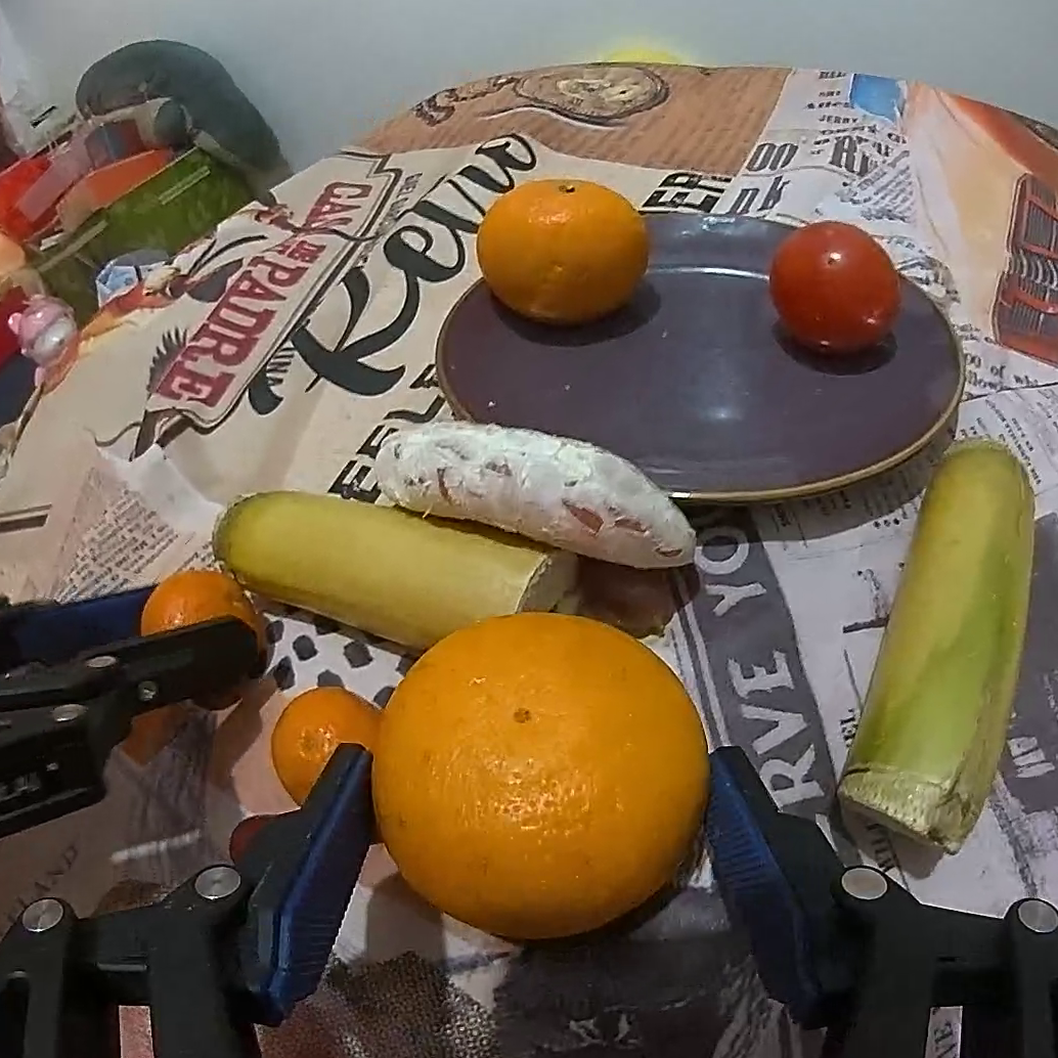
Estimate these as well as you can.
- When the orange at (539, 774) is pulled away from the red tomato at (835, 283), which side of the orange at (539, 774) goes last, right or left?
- Right.
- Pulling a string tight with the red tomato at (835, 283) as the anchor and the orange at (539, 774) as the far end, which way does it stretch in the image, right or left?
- Left.
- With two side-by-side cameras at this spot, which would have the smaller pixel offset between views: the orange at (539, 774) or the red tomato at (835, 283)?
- The red tomato.
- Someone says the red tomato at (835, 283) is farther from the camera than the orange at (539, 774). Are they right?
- Yes.
